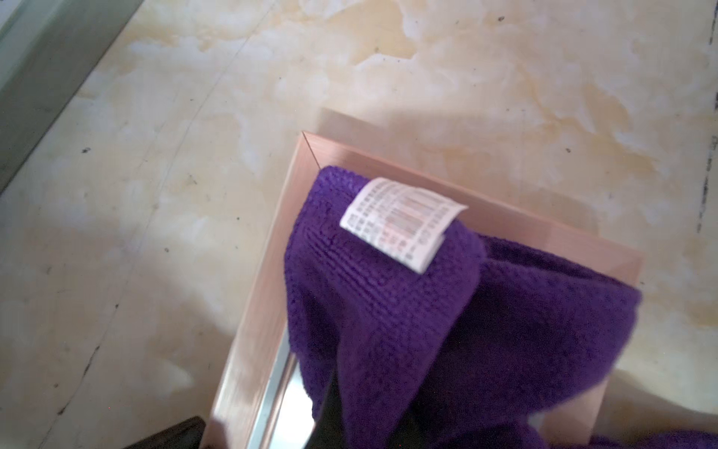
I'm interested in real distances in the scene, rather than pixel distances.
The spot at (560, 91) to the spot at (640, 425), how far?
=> 149 millimeters
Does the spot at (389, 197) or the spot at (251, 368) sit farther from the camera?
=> the spot at (251, 368)
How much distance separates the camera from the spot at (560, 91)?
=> 120 millimeters
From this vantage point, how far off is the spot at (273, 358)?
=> 111 millimeters
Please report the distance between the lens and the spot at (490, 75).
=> 120 millimeters
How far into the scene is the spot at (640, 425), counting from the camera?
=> 115 millimeters
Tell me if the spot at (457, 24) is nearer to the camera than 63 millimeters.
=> no
